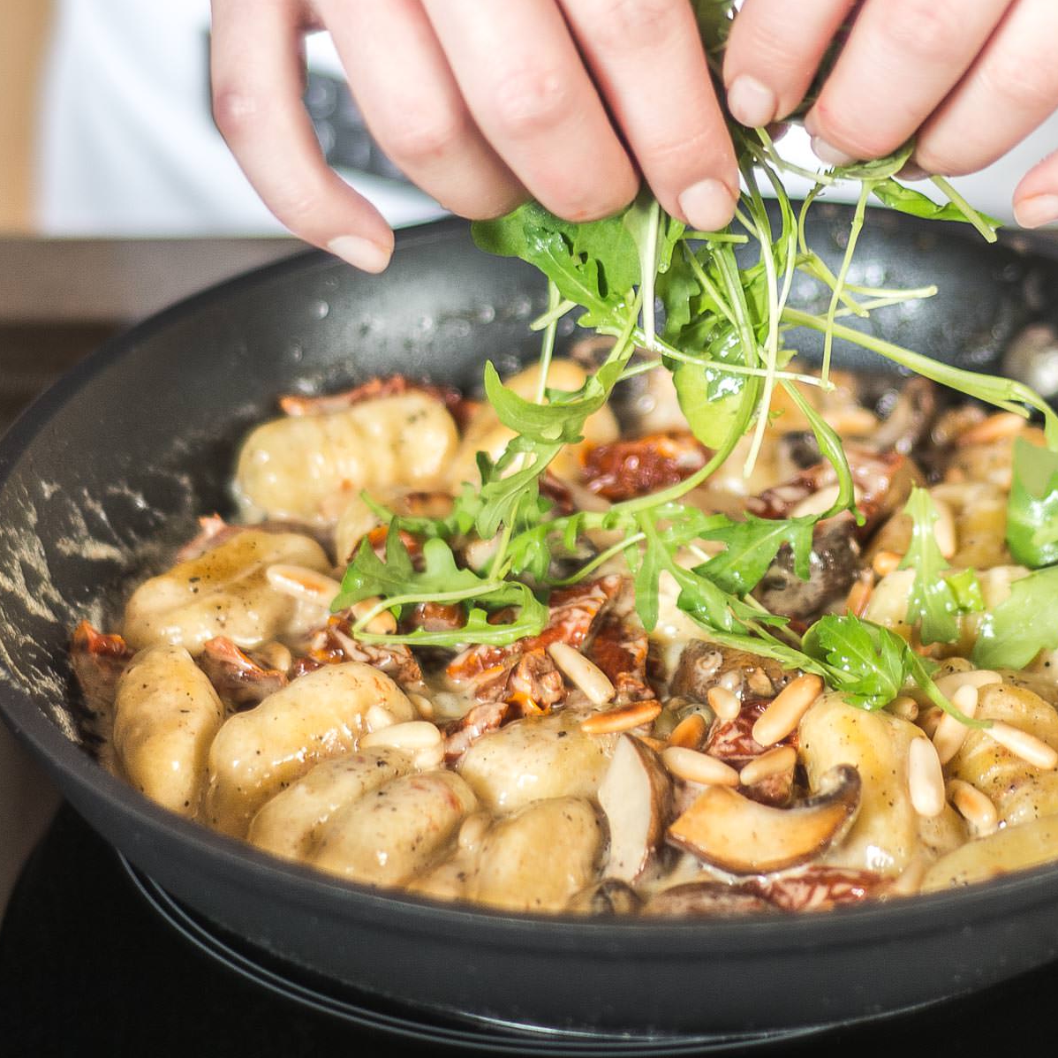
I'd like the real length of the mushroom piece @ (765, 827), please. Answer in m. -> 0.037
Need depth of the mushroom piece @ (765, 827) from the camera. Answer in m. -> 0.451
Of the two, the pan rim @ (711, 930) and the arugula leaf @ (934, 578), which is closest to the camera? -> pan rim
